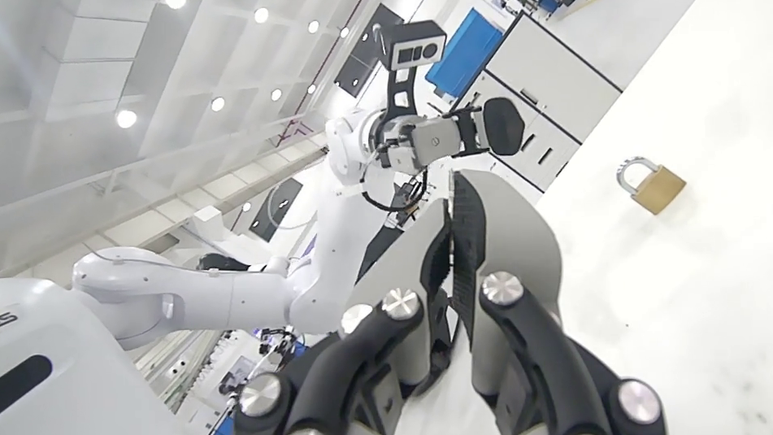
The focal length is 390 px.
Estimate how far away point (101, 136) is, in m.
3.680
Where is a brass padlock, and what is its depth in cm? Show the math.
Pixel: (661, 188)
Edges: (634, 201), (660, 165)
Size in pixels = √((660 − 634)² + (201 − 165)²) = 44 px
Physical size ≈ 4.2 cm
Depth = focal length × physical size ÷ size in pixels = 390 × 4.2 ÷ 44 = 37.2 cm
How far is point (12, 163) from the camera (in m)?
3.015
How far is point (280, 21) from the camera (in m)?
5.066
